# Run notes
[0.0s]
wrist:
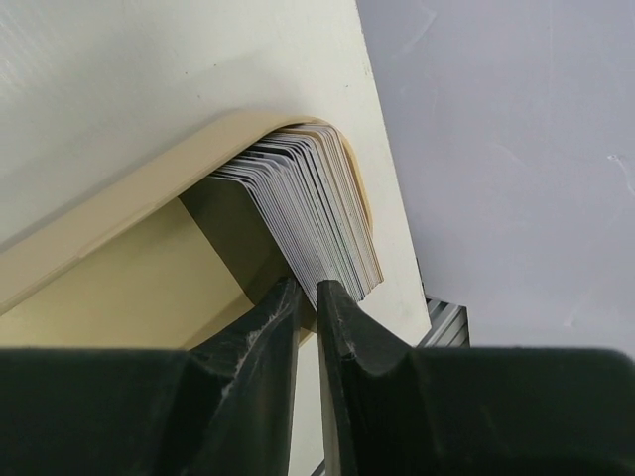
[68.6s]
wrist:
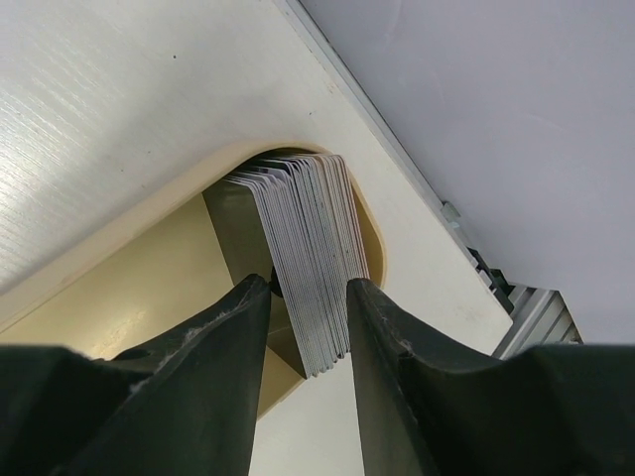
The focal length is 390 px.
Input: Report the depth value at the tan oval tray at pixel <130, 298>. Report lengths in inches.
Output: 6.9
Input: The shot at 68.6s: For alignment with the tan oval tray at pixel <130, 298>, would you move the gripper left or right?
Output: left
